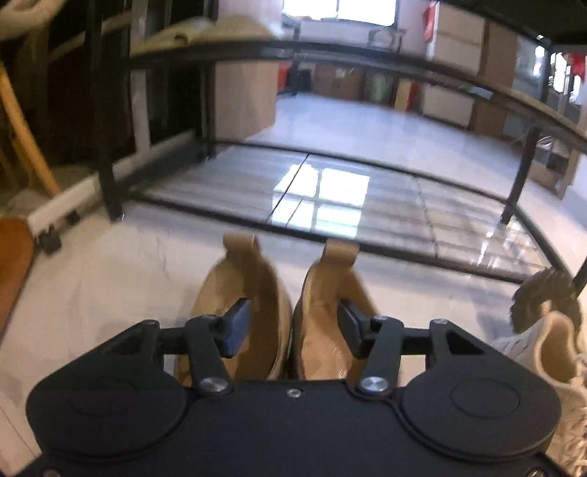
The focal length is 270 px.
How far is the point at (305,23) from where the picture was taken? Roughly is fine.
approx. 81 inches
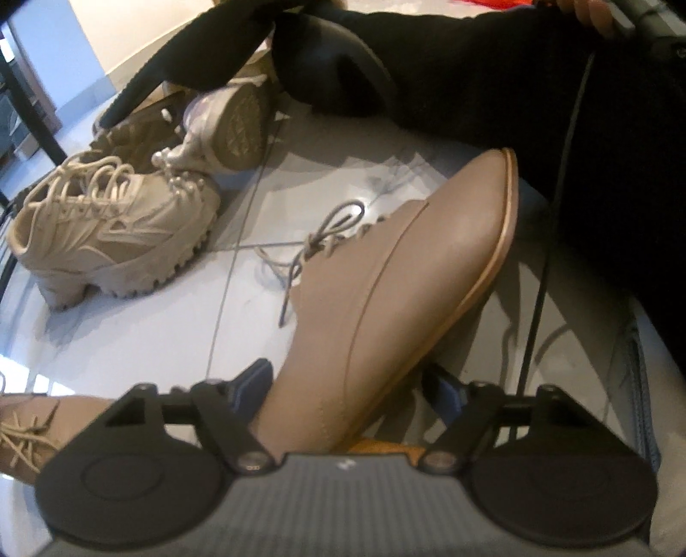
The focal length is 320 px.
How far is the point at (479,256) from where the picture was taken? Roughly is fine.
approx. 4 inches
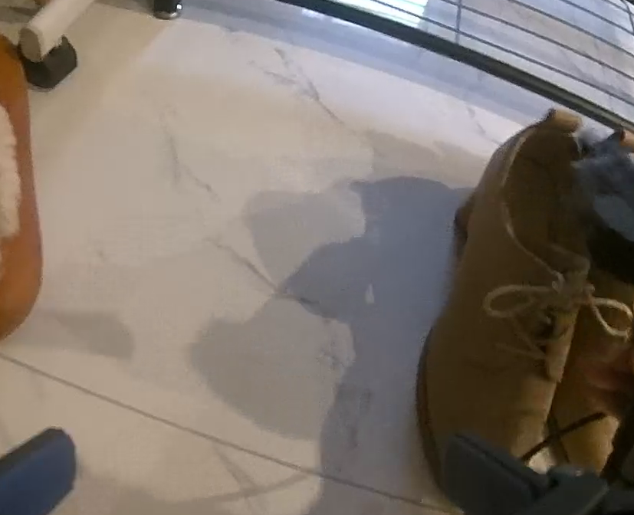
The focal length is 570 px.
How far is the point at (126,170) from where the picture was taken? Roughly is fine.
approx. 16 inches
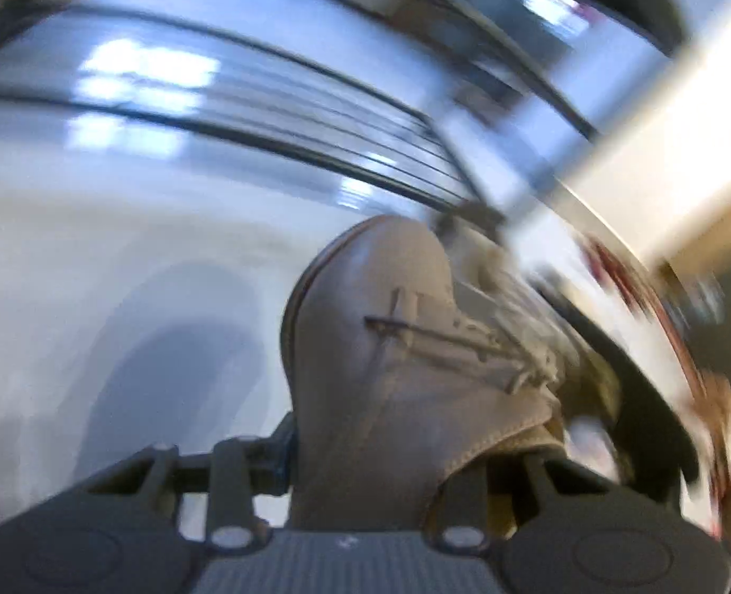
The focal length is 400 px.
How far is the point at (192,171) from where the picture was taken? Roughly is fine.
approx. 13 inches
